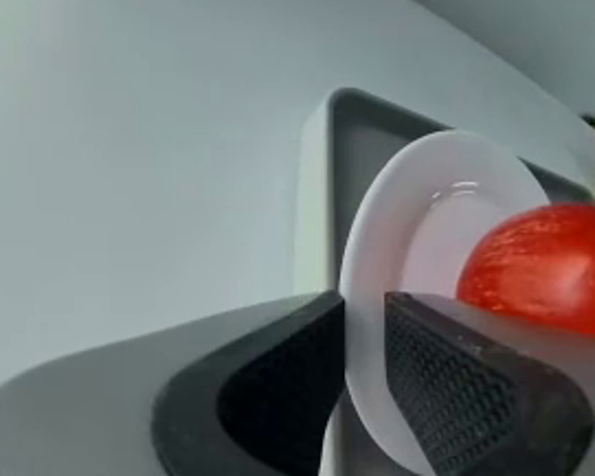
Q1. The spot at pixel 442,398 and the spot at pixel 82,66: which of them is farther from the lens?
A1. The spot at pixel 82,66.

Q2. Which sits in front relative to the camera, the spot at pixel 277,75 or the spot at pixel 262,218?
A2. The spot at pixel 262,218.

Q3. If I'm looking through this camera, how far away is the spot at pixel 82,161, in m? Roughly is fine.
A3. 0.14 m.

